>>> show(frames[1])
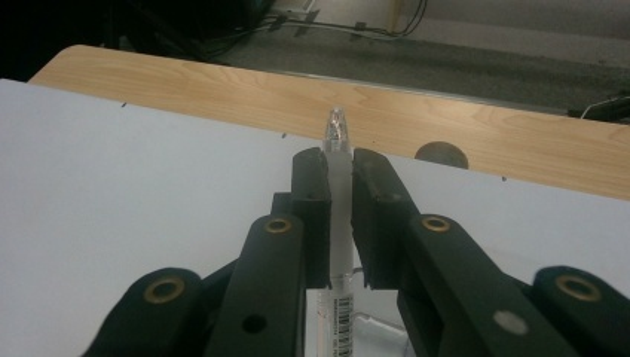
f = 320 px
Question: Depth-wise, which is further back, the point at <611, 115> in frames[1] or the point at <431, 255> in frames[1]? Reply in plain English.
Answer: I think the point at <611, 115> in frames[1].

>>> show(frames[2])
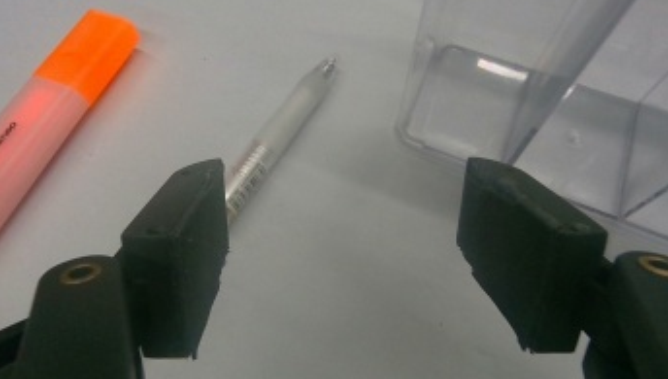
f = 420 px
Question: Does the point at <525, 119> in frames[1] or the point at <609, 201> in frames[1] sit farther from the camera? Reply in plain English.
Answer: The point at <525, 119> in frames[1], by depth.

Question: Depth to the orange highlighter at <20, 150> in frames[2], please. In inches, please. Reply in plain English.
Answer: Close to 5.6 inches.

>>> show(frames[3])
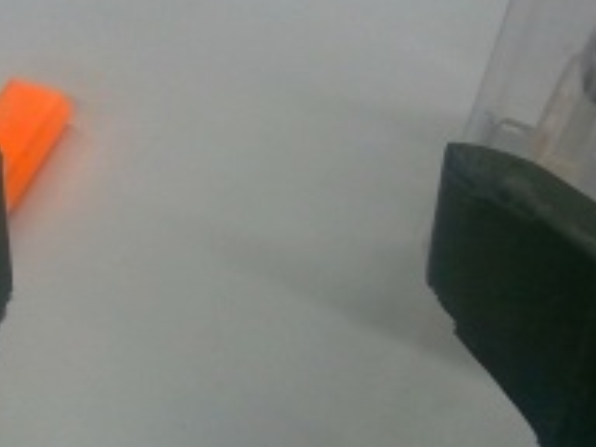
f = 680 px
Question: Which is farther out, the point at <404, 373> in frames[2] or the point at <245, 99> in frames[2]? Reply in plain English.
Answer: The point at <245, 99> in frames[2] is further.

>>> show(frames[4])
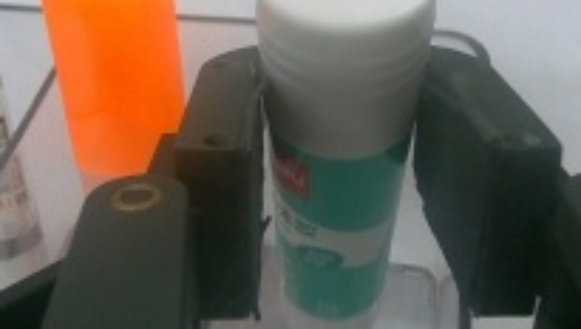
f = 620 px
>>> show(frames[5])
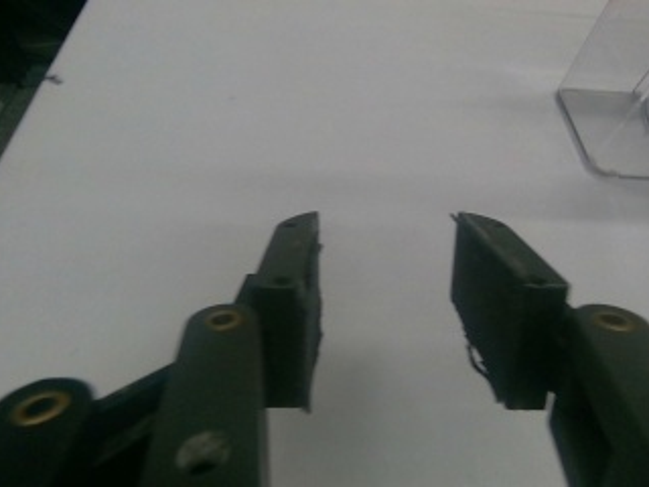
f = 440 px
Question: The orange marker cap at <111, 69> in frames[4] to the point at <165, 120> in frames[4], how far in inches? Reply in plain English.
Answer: Best guess: 0.6 inches.

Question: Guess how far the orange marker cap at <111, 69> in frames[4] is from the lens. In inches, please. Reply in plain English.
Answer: Looks like 4.4 inches.

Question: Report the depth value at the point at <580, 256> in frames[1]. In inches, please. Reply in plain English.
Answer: Maybe 9.2 inches.

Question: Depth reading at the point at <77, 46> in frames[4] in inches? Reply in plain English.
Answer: Its depth is about 4.3 inches.

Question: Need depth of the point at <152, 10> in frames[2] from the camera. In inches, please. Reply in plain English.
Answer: 7.7 inches or so.

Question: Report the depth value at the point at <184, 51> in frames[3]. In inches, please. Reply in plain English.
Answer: I'd estimate 9.2 inches.

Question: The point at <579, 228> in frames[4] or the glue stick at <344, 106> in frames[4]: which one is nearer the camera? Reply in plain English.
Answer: Closer: the point at <579, 228> in frames[4]

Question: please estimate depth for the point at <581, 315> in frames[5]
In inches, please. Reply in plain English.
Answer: That's 2.7 inches.

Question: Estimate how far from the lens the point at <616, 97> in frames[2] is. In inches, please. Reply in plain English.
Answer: Looks like 7.0 inches.

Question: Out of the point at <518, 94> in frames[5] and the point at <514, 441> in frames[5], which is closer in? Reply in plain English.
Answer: The point at <514, 441> in frames[5] sits closer.

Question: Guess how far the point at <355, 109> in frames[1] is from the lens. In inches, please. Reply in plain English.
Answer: The depth is 14.0 inches.

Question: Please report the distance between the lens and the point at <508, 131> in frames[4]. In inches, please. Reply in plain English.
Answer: Estimated at 3.0 inches.

